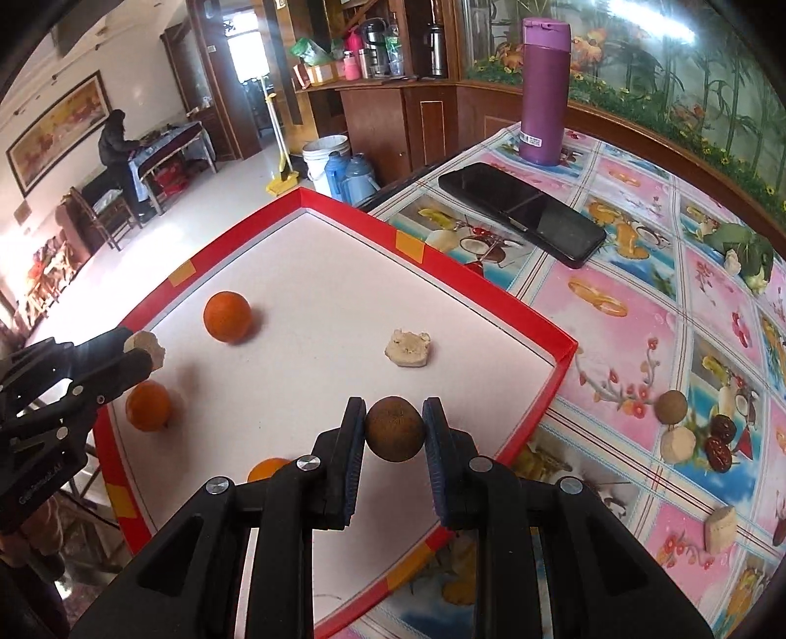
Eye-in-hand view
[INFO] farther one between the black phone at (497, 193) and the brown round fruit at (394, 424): black phone
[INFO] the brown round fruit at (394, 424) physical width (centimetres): 2.5
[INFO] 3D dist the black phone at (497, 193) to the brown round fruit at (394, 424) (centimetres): 25.0
